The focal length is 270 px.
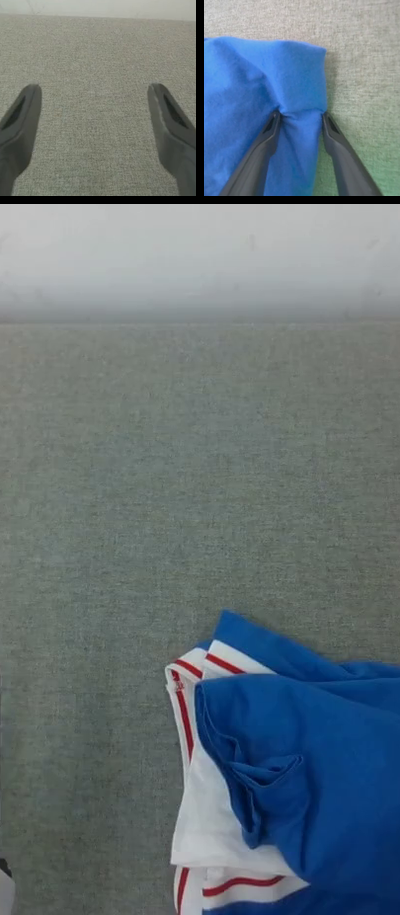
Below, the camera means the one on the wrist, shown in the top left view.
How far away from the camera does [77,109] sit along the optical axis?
10.07 inches

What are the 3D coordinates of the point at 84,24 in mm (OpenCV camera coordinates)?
(-21, -110, 402)

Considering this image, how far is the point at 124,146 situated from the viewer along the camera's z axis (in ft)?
0.753

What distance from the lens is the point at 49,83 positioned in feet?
0.920

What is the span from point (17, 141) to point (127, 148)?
15.7 cm

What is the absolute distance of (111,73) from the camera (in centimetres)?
29.8

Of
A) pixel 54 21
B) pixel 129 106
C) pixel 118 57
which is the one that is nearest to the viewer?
pixel 129 106

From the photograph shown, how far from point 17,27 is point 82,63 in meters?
0.141

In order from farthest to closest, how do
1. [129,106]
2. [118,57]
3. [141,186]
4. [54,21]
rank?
[54,21]
[118,57]
[129,106]
[141,186]

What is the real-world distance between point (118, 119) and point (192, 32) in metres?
0.220

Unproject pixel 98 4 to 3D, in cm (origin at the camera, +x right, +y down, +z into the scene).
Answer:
(0.0, -19.8, 55.7)

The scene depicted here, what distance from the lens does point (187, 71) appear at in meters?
0.307

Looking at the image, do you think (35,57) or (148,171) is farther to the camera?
(35,57)

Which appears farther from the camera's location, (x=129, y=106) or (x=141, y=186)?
(x=129, y=106)

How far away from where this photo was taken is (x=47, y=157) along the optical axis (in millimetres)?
219

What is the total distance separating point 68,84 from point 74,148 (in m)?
0.078

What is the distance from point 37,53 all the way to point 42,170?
0.157 meters

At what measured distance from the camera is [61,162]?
216 mm

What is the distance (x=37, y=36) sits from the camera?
0.361 meters

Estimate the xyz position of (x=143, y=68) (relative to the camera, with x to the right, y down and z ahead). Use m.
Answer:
(0.052, -0.034, 0.307)

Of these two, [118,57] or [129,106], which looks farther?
[118,57]

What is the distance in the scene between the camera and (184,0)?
1.818 feet

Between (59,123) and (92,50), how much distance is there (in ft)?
0.412
